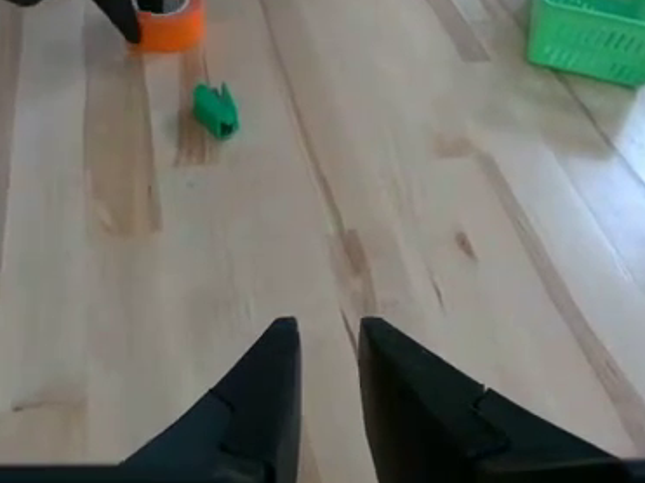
the surface at (129,19) observed depth (inches)	15
the surface at (376,337) camera distance (inches)	4
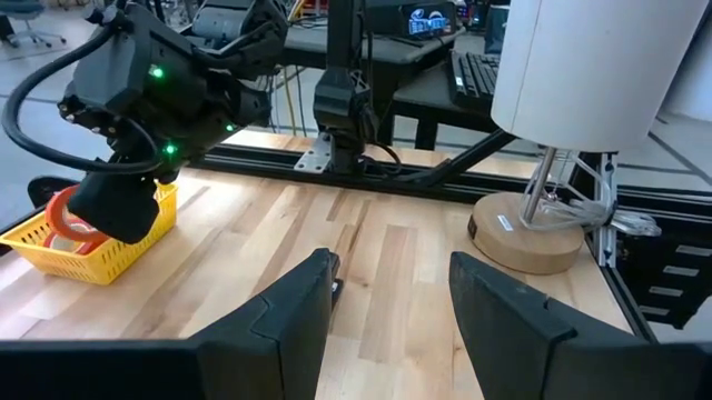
the surface at (506,299) observed depth (inches)	3
the surface at (379,177) camera distance (inches)	24
